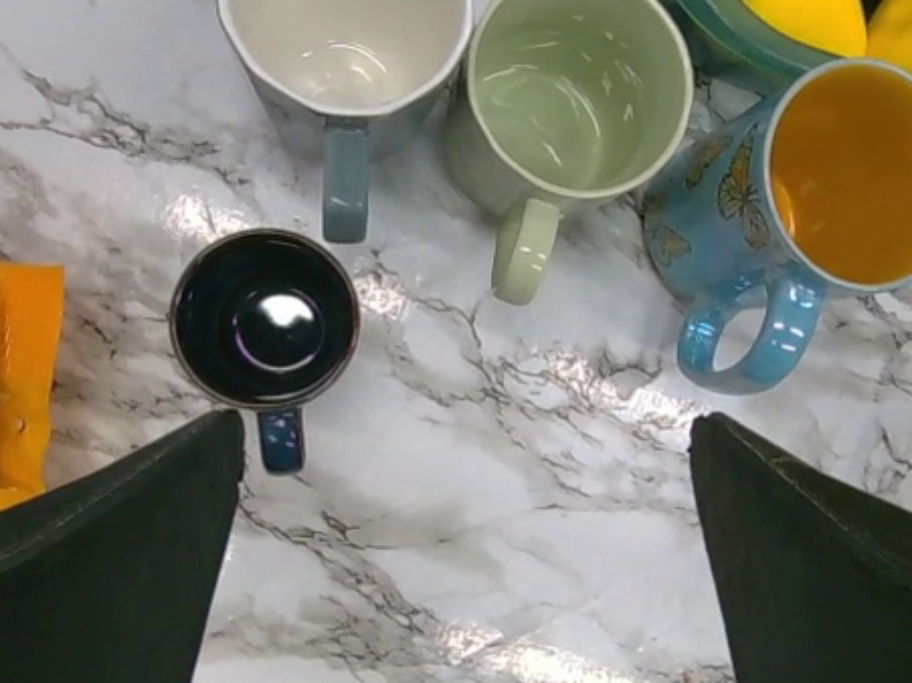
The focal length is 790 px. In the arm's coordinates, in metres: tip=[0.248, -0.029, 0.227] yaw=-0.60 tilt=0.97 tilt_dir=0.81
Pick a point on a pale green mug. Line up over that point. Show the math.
Pale green mug: at (571, 106)
Where the gripper would land: (377, 409)
Offset right in the image ~ 0.090 m
Offset up in the image ~ 0.144 m
Image right, in the arm's axes = (cos(yaw), sin(yaw)) = (cos(-0.60), sin(-0.60)) = (0.825, -0.565)
Image up, in the arm's axes = (-sin(yaw), cos(yaw)) = (0.565, 0.825)
Move = offset right * image right + offset up * image up = 0.090 * (0.825, -0.565) + 0.144 * (0.565, 0.825) = (0.156, 0.068) m
Goal = tip + move = (0.248, -0.029) + (0.156, 0.068) = (0.404, 0.039) m
Distance to move = sqrt(0.156**2 + 0.068**2) = 0.170 m
Lined up before moving (within 0.02 m)? 0.170 >= 0.02, so no
